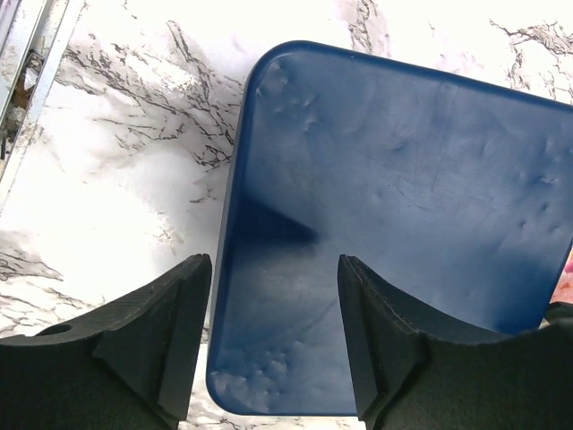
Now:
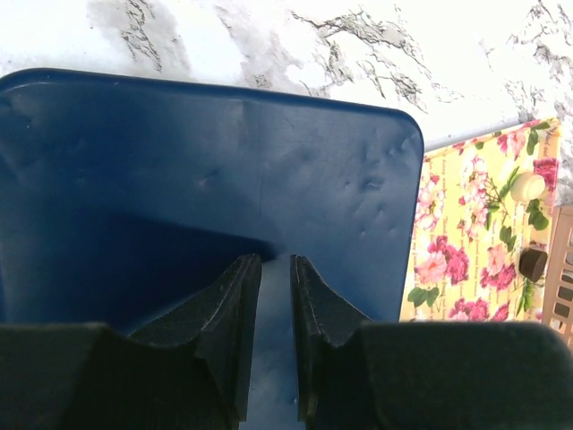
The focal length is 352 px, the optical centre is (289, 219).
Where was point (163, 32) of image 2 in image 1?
[380, 28]
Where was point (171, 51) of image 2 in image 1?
[382, 44]
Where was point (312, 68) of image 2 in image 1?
[494, 72]
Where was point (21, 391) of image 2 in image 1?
on the gripper
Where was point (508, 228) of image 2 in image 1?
out of view
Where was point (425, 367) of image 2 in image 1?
on the gripper
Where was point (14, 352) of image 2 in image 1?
on the gripper
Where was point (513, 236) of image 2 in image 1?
out of view
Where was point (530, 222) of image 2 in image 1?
out of view
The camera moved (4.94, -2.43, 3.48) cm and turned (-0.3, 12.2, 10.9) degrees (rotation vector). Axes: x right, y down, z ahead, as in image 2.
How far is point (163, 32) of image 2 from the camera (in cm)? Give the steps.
Match in image 1: (380, 28)
Lens distortion: small
Without the rotation = (380, 28) rotated by (0.3, -12.2, -10.9) degrees = (267, 23)
Disparity in x = 267 - 163 = 104 px
Pixels from centre = 267 - 289 = -22 px
Depth = (focal length * move right - pixels from centre * move ahead) / disparity = (352 * 4.94 - (-22) * 3.48) / 104 = (1738.88 - (-76.56)) / 104 = 1815.44 / 104 = 17.5 cm
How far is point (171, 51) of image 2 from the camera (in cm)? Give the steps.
Match in image 1: (382, 44)
Lens distortion: small
Without the rotation = (382, 44) rotated by (0.3, -12.2, -10.9) degrees = (272, 39)
Disparity in x = 272 - 171 = 101 px
Pixels from centre = 272 - 289 = -17 px
Depth = (focal length * move right - pixels from centre * move ahead) / disparity = (352 * 4.94 - (-17) * 3.48) / 101 = (1738.88 - (-59.16)) / 101 = 1798.04 / 101 = 17.8 cm
